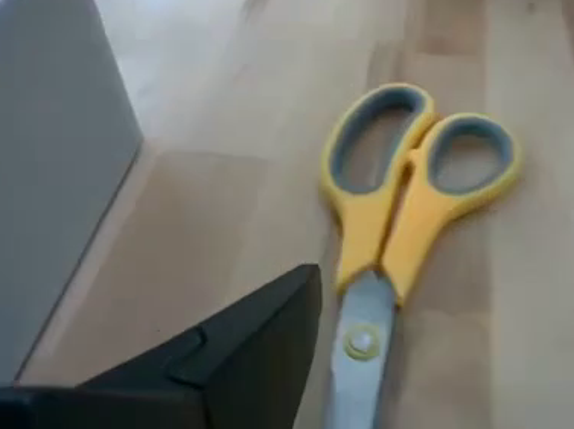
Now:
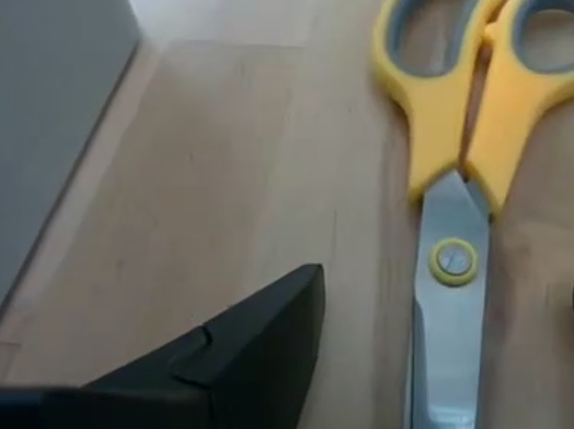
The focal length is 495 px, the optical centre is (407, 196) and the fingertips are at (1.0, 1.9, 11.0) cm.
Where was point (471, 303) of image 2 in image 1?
[371, 374]
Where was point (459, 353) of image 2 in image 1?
[358, 413]
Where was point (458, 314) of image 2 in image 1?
[361, 383]
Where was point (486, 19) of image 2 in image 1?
[411, 145]
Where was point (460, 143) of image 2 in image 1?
[378, 248]
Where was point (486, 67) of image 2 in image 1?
[407, 185]
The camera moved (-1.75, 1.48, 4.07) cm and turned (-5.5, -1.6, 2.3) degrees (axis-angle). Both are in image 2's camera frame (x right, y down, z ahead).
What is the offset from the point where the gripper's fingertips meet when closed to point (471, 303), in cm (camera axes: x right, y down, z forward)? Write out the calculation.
Same point in image 1: (371, 374)
Lens distortion: small
Without the rotation = (371, 374) rotated by (5.5, 1.6, -2.3) degrees = (392, 323)
Shift in x = 392 - 471 = -79 px
Pixels from centre = 392 - 407 = -15 px
Depth = (focal length * move right - pixels from centre * move ahead) / shift = (495 * (-1.75) - (-15) * 4.07) / (-79) = (-866.25 - (-61.05)) / (-79) = -805.2 / (-79) = 10.2 cm
Right of the camera = (x - centre x) * depth / focal length = (471 - 407) * 10.2 / 495 = 1.3 cm
Down from the camera = (y - centre y) * depth / focal length = (303 - 196) * 10.2 / 495 = 2.2 cm
From the fingertips = (right, down, depth) - fingertips = (1.3, 2.2, 10.2) - (1.0, 1.9, 11.0) = (0.3, 0.3, -0.8) cm
Is that point where the fingertips would close? yes
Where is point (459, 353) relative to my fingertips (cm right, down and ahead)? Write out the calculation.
Same point in image 1: (358, 413)
Lens distortion: small
Without the rotation = (358, 413) rotated by (5.5, 1.6, -2.3) degrees = (381, 360)
Shift in x = 381 - 459 = -78 px
Pixels from centre = 381 - 407 = -26 px
Depth = (focal length * move right - pixels from centre * move ahead) / shift = (495 * (-1.75) - (-26) * 4.07) / (-78) = (-866.25 - (-105.82)) / (-78) = -760.43 / (-78) = 9.7 cm
Right of the camera = (x - centre x) * depth / focal length = (459 - 407) * 9.7 / 495 = 1.0 cm
Down from the camera = (y - centre y) * depth / focal length = (353 - 196) * 9.7 / 495 = 3.1 cm
From the fingertips = (right, down, depth) - fingertips = (1.0, 3.1, 9.7) - (1.0, 1.9, 11.0) = (0.0, 1.2, -1.3) cm
Is that point where the fingertips would close? yes
